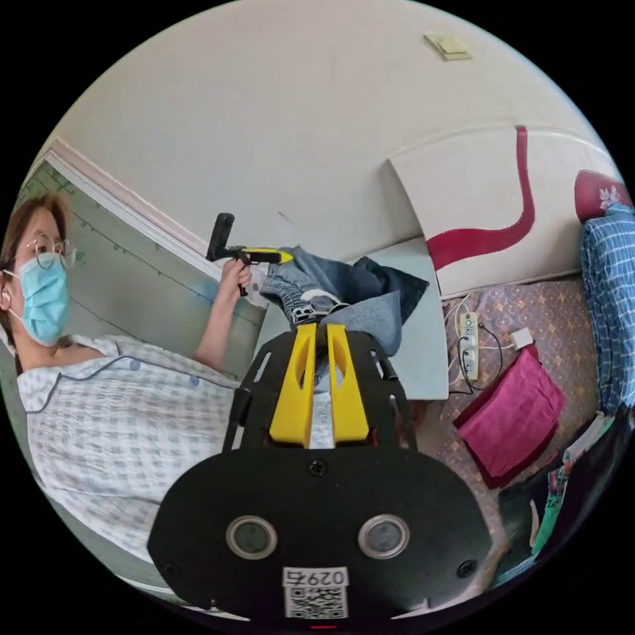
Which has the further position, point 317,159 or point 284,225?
point 284,225

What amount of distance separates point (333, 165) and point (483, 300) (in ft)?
2.67

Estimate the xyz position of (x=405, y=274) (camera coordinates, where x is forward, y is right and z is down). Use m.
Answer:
(0.652, 0.334, -0.181)

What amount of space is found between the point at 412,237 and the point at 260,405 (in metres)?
0.89

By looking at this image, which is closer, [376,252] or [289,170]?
[289,170]

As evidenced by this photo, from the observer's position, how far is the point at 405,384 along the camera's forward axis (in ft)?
1.74

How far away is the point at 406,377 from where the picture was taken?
0.54m

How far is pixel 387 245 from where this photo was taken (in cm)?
78.9

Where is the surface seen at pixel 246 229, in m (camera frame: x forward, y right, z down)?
(0.790, -0.346, -0.442)

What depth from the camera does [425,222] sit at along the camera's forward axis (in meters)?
0.52

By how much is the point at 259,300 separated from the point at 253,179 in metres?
0.60

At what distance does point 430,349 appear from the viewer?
0.52m

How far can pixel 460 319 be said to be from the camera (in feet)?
2.22

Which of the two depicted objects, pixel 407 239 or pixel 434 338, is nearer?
pixel 434 338

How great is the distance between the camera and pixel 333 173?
52.2 centimetres

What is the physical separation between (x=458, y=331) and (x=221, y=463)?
0.89m

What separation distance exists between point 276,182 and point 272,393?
29.46 inches

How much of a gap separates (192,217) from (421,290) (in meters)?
1.07

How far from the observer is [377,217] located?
0.67m

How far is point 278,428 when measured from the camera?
60mm

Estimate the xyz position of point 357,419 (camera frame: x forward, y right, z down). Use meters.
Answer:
(0.063, 0.015, 0.036)
